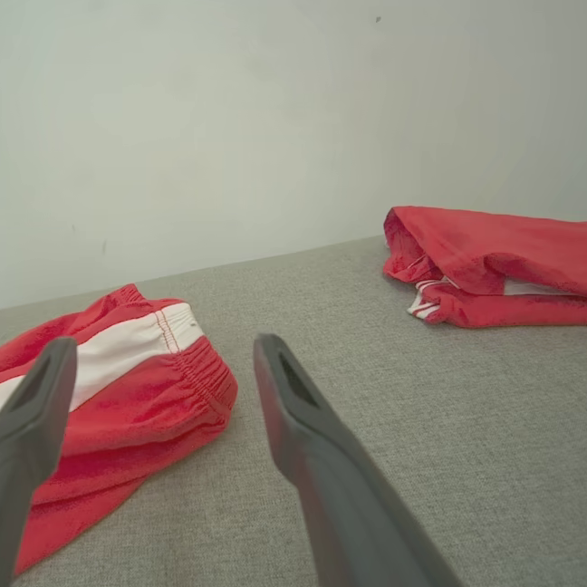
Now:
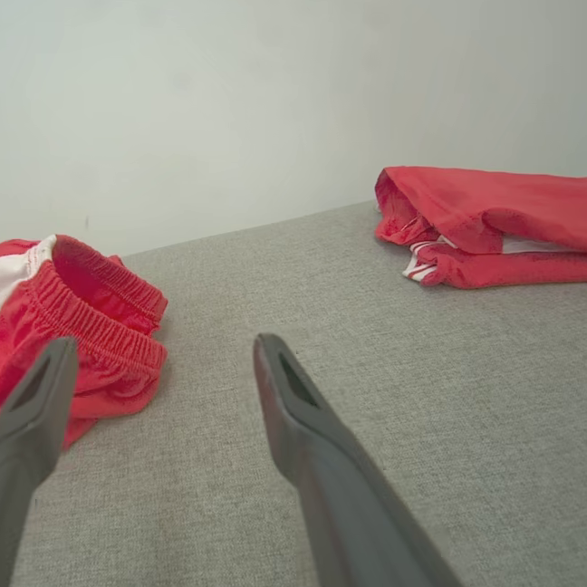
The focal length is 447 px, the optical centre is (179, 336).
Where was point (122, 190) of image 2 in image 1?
[140, 217]
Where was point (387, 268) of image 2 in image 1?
[392, 304]
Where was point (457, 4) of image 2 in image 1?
[467, 49]
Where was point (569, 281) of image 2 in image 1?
[567, 323]
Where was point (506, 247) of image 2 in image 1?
[508, 289]
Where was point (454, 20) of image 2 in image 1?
[464, 65]
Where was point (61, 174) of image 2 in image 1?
[81, 201]
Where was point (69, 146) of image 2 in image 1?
[90, 174]
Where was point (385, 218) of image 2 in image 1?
[393, 255]
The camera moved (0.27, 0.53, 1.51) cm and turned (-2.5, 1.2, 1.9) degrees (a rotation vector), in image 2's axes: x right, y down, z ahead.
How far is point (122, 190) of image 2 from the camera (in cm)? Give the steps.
In image 1: (140, 217)
Lens distortion: small
With the camera's turn undone = (140, 217) rotated by (2.5, -1.2, -1.9) degrees = (126, 197)
Parallax in y = 197 - 190 = 7 px, too small to triangulate
Depth ≈ 59.4 cm
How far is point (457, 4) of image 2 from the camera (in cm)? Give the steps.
In image 1: (467, 49)
Lens distortion: too large to triangulate
Depth ≈ 49.7 cm
